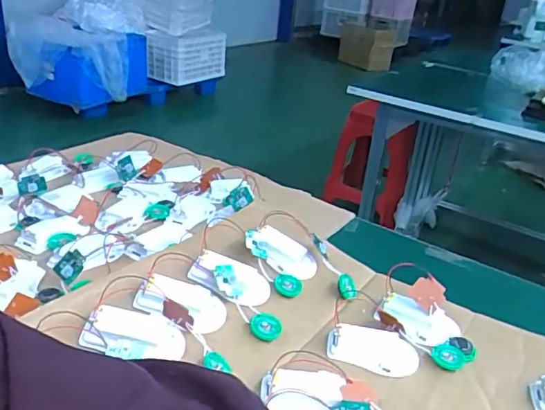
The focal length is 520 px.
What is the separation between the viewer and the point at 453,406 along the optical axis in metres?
0.42

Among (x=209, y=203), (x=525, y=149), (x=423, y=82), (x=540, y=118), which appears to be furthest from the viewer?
(x=525, y=149)

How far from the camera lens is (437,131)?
210.7cm

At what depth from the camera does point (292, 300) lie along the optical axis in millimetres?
521

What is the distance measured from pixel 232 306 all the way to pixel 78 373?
0.913 feet

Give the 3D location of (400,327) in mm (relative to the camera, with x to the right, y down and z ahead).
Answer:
(120, 114, 486)

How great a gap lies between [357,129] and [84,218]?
5.001 feet

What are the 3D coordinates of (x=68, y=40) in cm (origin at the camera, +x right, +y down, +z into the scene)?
(-104.6, -84.0, 266.7)

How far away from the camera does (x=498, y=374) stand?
0.46 metres

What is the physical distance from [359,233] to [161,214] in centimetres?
25.7

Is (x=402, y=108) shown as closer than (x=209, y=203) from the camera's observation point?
No

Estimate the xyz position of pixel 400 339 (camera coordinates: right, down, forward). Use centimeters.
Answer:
(11.7, 12.3, 47.6)

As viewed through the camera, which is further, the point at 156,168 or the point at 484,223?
the point at 484,223

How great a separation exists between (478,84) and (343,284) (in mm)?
1256

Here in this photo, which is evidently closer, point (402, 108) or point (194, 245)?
point (194, 245)

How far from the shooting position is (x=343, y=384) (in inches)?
16.36

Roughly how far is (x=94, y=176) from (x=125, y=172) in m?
0.04

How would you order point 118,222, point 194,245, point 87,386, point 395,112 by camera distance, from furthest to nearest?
point 395,112 > point 118,222 > point 194,245 > point 87,386

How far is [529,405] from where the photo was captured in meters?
0.43

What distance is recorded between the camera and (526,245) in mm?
1724

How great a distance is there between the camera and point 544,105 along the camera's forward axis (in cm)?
120.1

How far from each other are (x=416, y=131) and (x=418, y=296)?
1.62 m

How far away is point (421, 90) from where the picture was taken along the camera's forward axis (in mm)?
1691
